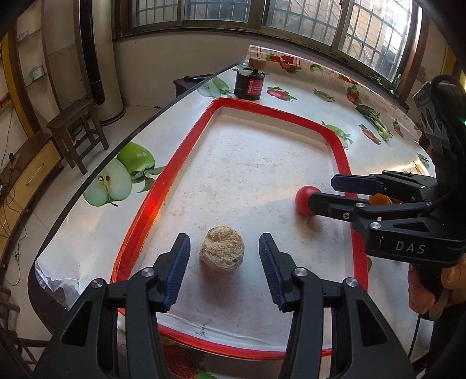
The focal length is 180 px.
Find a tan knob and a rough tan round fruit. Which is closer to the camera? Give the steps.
Tan knob: pixel (257, 63), depth ≈ 27.5 cm
Rough tan round fruit: pixel (222, 253), depth ≈ 12.1 cm
Compare the depths: 12.1 < 27.5
Closer: rough tan round fruit
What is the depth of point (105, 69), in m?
1.110
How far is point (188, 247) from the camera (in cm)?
11.6
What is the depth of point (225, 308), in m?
0.120
